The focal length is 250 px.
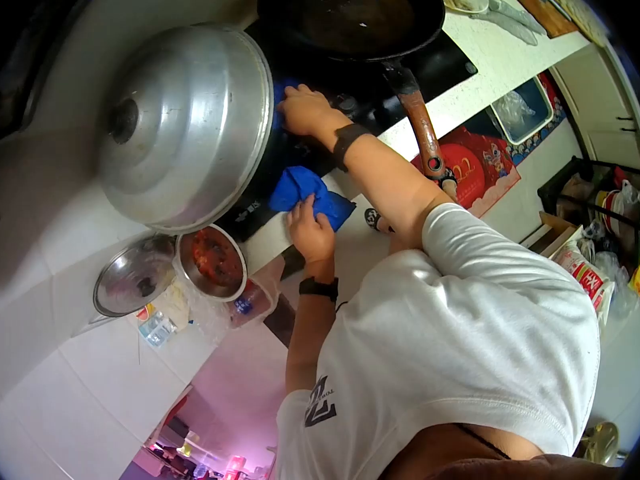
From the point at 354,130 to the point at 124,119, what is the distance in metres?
0.333

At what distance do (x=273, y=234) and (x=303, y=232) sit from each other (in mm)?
139

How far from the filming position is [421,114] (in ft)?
0.952

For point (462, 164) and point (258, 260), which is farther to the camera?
point (462, 164)

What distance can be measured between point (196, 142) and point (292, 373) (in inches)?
15.23

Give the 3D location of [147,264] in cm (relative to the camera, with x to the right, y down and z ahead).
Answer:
(-40.6, 5.2, 47.7)

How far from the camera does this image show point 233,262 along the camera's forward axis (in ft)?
1.950

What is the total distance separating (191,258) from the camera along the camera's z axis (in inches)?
23.63

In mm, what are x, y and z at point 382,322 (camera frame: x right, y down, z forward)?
(64, 82, 233)

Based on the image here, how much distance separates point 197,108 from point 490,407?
407 millimetres

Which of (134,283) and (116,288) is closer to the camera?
(116,288)

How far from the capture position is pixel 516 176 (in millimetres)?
1113

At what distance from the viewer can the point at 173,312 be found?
2.395ft

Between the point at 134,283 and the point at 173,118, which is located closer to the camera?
the point at 173,118

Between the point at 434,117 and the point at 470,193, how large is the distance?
3.048 feet

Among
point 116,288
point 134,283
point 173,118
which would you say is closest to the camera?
point 173,118

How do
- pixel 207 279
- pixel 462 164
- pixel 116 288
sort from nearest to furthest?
pixel 116 288 < pixel 207 279 < pixel 462 164

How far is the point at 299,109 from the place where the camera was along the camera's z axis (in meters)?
0.362

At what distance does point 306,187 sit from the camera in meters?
0.510

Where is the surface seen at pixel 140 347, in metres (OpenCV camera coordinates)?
(-0.623, 0.365, 0.627)

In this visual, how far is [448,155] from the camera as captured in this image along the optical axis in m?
1.147

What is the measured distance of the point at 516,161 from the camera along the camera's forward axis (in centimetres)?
109.4

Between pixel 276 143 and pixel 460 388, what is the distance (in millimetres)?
592
